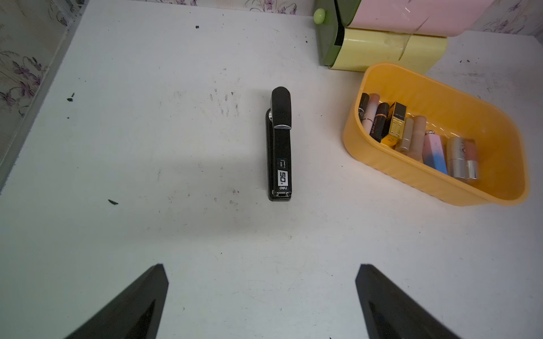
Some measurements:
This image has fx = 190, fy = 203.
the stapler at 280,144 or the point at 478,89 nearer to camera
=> the stapler at 280,144
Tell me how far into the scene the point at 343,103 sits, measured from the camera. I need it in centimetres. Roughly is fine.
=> approx. 35 cm
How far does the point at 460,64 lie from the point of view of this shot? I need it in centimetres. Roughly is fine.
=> approx. 44 cm
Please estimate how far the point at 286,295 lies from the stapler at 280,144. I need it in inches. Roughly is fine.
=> approx. 7 in
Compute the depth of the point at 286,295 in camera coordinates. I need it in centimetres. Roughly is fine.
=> approx. 23 cm
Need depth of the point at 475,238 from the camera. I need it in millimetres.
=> approx. 284 mm
